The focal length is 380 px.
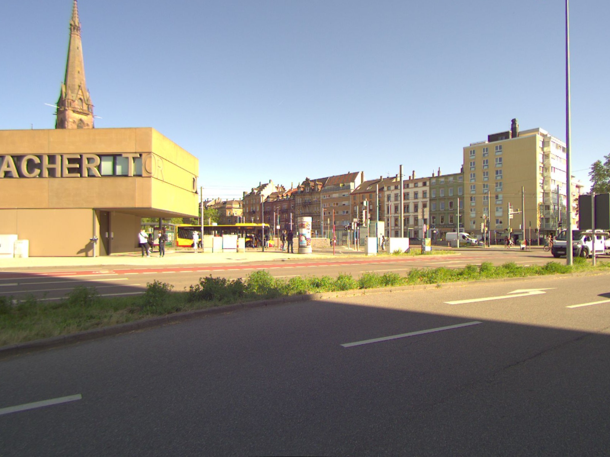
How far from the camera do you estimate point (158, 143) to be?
76.9 feet

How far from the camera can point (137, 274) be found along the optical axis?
495 inches

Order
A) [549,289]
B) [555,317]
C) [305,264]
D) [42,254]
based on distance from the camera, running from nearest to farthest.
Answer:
[555,317] < [549,289] < [305,264] < [42,254]

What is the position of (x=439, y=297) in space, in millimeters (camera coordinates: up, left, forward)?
(-1485, -2981, 8450)

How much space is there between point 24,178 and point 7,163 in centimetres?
600

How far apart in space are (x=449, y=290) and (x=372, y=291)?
2.05m

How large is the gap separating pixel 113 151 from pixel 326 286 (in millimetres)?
18854

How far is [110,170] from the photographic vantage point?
2244cm

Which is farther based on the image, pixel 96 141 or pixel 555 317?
pixel 96 141

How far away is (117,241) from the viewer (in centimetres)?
2508

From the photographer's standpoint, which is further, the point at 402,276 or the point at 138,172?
the point at 138,172

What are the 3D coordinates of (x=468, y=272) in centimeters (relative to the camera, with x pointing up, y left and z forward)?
(-143, -550, 1282)

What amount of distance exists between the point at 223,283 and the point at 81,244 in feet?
58.0

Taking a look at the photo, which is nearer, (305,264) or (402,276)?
(402,276)

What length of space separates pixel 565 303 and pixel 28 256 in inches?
883

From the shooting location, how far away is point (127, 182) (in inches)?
872

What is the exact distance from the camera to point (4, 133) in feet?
73.3

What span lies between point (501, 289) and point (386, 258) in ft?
41.0

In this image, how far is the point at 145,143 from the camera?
22.2m

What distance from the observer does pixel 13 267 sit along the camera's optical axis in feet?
47.4

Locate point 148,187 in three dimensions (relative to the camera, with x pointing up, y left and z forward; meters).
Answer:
(2.35, 9.33, 22.17)

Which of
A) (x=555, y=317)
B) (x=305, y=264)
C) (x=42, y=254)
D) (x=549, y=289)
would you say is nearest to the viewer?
(x=555, y=317)

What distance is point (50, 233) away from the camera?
22277 millimetres
